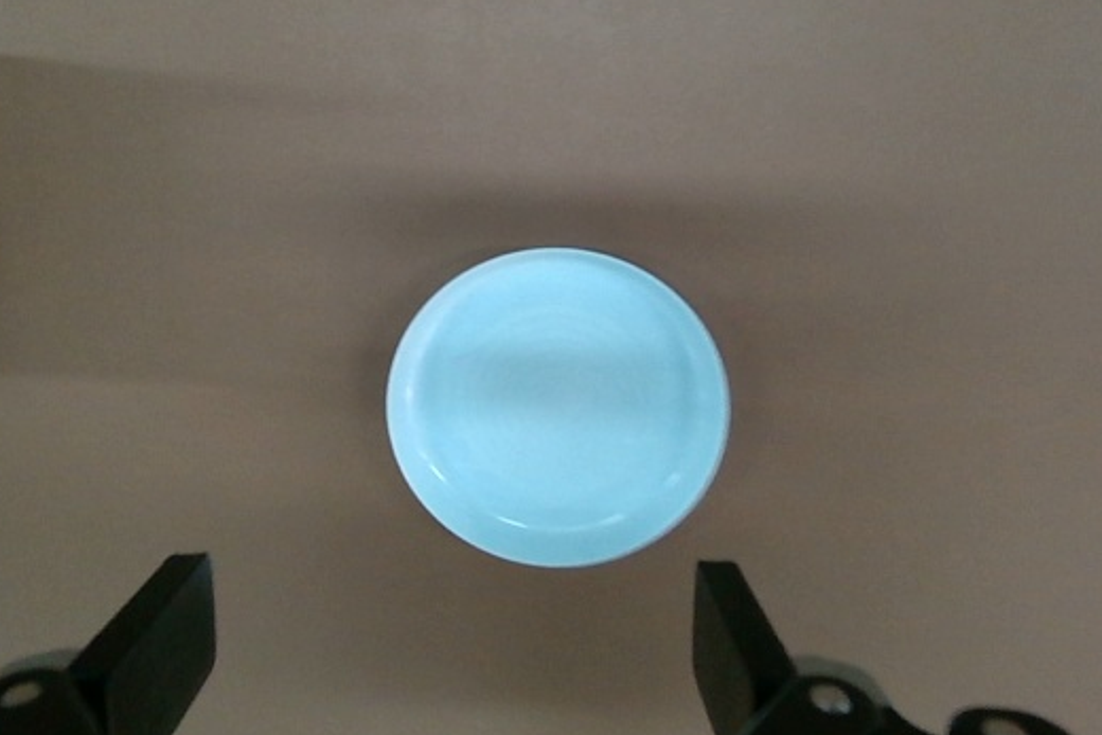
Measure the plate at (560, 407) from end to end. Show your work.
True span ≈ 18.7 cm
Edges: (388, 383), (726, 431)
Span in pixels = √((726 - 388)² + (431 - 383)²) = 341 px
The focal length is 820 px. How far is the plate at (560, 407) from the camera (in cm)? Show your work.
Depth = focal length · true span / span in pixels = 820 · 18.7 / 341 = 45.0 cm
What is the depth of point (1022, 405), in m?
0.448
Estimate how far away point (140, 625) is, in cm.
12.3
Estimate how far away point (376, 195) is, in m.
0.445
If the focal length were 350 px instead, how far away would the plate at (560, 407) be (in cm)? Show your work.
Depth = focal length · true span / span in pixels = 350 · 18.7 / 341 = 19.2 cm
